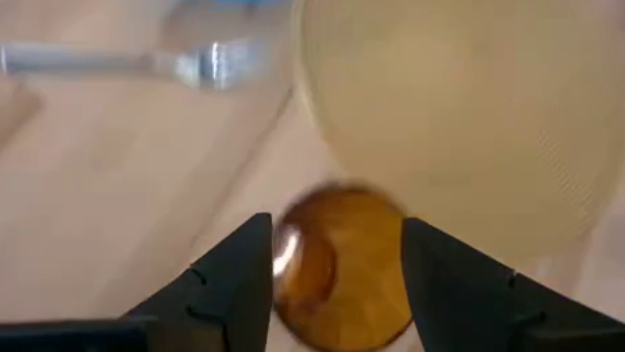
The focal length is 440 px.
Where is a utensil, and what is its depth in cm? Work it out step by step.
Location: (215, 67)
Edge pixels: (2, 67), (268, 64)
Size in pixels = sqrt((268 - 2)^2 + (67 - 64)^2) = 266 px
True size: about 18.6 cm
Distance from the camera = focal length * true size / size in pixels = 440 * 18.6 / 266 = 30.8 cm
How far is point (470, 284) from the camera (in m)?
0.072
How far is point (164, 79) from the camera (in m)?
0.323
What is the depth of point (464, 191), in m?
0.365
